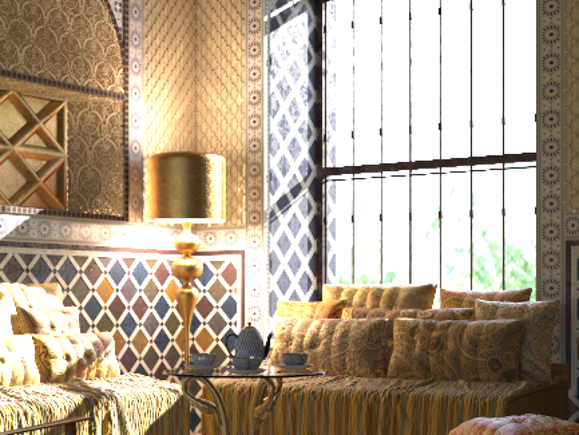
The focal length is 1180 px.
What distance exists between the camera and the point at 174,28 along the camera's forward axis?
11979 mm

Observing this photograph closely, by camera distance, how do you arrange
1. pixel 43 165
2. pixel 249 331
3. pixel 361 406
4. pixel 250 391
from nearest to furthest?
pixel 249 331 → pixel 361 406 → pixel 250 391 → pixel 43 165

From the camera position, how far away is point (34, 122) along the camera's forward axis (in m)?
10.7

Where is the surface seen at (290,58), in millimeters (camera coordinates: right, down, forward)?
(9, -1606, 12160)

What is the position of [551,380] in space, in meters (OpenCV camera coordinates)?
(2.09, 1.30, 9.44)

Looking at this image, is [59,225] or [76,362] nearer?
[76,362]

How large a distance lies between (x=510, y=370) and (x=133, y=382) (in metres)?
3.08

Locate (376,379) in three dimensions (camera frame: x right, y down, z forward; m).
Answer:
(0.73, 1.35, 9.86)

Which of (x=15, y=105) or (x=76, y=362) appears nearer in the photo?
(x=76, y=362)

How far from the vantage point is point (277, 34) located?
11979 mm

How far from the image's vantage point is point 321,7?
41.3ft

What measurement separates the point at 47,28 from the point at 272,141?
2.54 meters

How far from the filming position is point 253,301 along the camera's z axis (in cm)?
1168

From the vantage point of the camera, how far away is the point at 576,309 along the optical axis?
388 inches

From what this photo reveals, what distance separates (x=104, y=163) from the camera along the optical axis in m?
11.2

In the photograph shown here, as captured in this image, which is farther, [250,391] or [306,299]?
[306,299]

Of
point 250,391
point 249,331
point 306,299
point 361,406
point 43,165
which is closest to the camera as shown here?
point 249,331

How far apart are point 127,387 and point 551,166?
13.1 ft

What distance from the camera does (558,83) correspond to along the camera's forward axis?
1008 centimetres

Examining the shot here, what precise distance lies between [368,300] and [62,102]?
11.0 feet

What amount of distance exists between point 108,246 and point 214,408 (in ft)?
11.8

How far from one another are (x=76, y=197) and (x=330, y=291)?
252 centimetres

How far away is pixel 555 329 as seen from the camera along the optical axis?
9952 mm
